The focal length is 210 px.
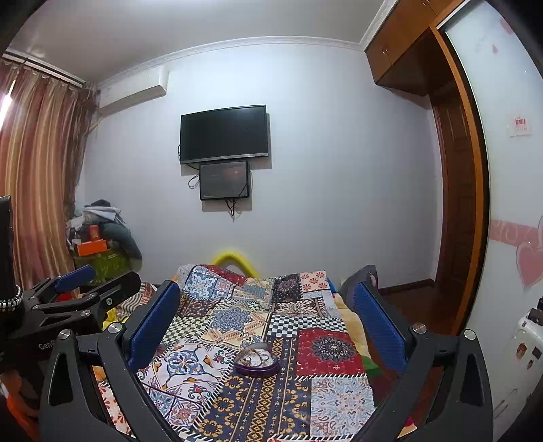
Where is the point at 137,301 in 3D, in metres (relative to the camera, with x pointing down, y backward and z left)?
(0.451, -1.013, 0.753)

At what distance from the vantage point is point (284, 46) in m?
1.457

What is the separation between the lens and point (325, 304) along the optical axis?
0.800m

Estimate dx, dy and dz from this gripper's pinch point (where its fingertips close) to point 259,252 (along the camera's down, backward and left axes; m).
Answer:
(0.190, -1.584, 0.050)

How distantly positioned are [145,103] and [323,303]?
87.77 inches

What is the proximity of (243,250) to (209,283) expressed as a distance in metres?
0.837

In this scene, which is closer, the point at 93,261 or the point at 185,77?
the point at 93,261

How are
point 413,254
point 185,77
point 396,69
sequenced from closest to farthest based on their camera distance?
point 396,69 < point 185,77 < point 413,254

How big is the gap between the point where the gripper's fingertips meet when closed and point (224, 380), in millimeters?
390

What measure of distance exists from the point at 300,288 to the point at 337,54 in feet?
6.808

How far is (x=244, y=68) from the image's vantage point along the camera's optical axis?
150.8 cm

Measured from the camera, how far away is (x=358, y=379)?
0.318 meters

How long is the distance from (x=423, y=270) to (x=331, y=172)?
1420 millimetres

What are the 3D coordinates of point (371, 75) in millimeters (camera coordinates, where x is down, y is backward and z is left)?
(-1440, -1455, -1027)

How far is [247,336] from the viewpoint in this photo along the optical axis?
521 mm

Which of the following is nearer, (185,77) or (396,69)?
(396,69)

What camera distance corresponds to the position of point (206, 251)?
173.0cm

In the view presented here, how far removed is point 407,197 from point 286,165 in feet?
3.782

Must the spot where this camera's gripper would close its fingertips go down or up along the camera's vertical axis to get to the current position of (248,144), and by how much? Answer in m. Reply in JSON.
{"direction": "up", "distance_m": 0.657}

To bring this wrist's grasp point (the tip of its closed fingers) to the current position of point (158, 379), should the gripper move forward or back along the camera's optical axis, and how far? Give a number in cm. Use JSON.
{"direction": "forward", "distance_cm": 17.4}

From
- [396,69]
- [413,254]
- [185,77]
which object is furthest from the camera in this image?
[413,254]

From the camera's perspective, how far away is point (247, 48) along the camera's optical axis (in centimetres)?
147.3

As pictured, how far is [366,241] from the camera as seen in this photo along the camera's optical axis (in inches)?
65.66

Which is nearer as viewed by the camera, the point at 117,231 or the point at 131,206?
the point at 117,231

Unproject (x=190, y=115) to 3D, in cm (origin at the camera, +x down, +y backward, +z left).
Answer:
(-92.0, -151.9, 63.1)

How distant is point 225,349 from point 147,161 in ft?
5.816

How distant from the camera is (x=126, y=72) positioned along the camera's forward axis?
1.482 metres
